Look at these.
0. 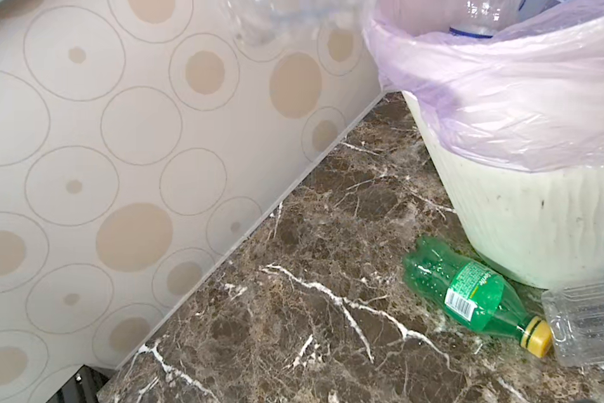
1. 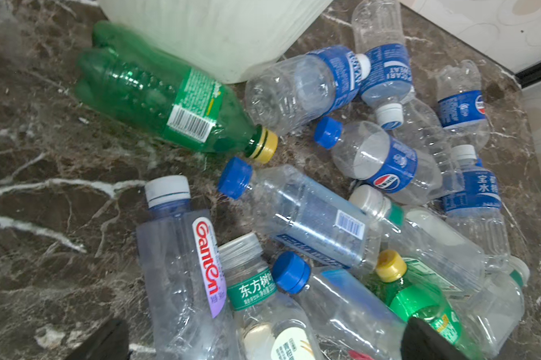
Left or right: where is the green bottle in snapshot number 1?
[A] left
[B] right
[A]
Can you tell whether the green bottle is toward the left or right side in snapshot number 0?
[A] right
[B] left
[A]
